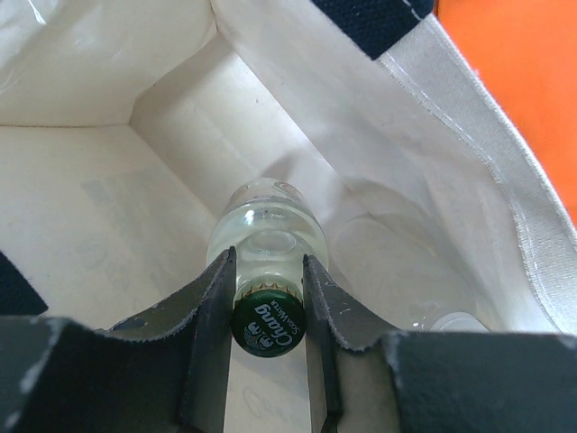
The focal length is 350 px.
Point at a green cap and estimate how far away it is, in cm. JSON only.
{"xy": [267, 320], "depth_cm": 12.1}
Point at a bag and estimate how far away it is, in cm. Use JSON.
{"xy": [142, 107], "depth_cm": 32.5}
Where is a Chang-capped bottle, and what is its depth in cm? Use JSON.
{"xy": [267, 221], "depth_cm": 16.4}
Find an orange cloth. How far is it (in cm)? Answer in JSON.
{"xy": [519, 42], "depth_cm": 31.4}
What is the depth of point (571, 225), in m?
0.115
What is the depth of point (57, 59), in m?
0.157
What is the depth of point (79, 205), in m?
0.183
